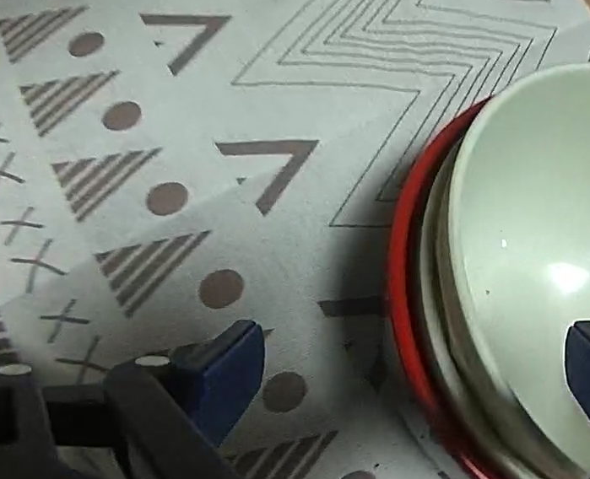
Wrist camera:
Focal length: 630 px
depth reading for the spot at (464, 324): 0.142 m
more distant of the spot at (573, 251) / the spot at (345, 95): the spot at (345, 95)
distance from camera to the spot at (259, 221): 0.255 m
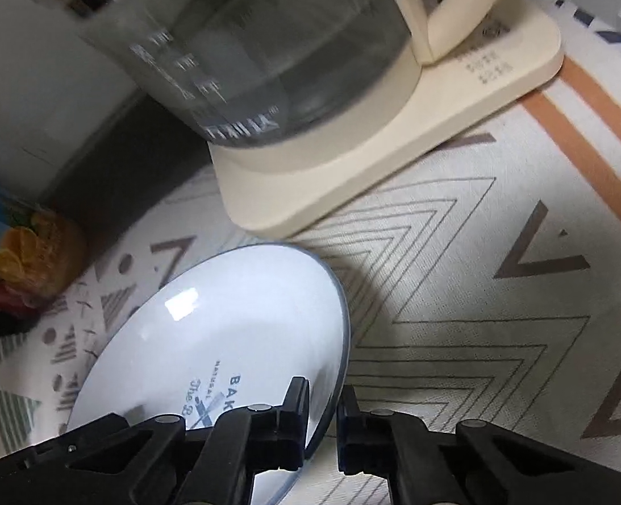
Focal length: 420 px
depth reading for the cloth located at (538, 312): 0.163 m
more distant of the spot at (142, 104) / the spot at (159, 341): the spot at (142, 104)
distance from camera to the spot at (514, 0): 0.200 m
